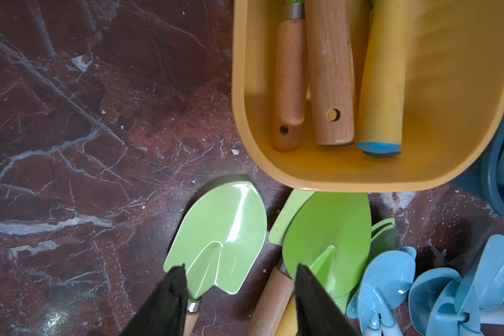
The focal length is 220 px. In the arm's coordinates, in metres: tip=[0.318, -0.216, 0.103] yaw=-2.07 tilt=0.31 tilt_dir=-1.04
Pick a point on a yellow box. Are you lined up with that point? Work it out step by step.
Yellow box: at (472, 4)
Spot straight below the gripper: (222, 197)
Error right in the image ≈ 0.164 m
Error up in the image ≈ 0.130 m
Image right, in the arm's axes = (cos(yaw), sin(yaw)) = (cos(-2.07), sin(-2.07)) = (-0.479, -0.878)
Image up, in the arm's axes = (-sin(yaw), cos(yaw)) = (0.878, -0.479)
Move = error right × image right + error up × image up = 0.164 × (-0.479, -0.878) + 0.130 × (0.878, -0.479) = (0.036, -0.206) m
Target = tip + move = (0.318, -0.216) + (0.036, -0.206) = (0.354, -0.422) m
Distance to move = √(0.036² + (-0.206)²) = 0.209 m
Lined up (within 0.02 m)? 0.209 ≥ 0.02, so no
